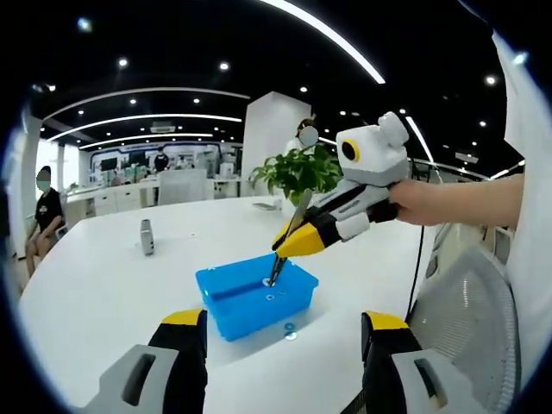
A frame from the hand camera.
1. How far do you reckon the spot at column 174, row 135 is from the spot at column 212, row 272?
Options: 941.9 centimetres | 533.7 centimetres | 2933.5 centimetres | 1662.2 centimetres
533.7 centimetres
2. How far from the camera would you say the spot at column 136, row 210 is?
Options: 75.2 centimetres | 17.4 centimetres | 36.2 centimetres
75.2 centimetres
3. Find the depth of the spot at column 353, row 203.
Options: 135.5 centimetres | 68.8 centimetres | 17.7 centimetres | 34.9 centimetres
17.7 centimetres
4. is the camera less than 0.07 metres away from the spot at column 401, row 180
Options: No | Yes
No
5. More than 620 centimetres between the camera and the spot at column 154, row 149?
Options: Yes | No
No
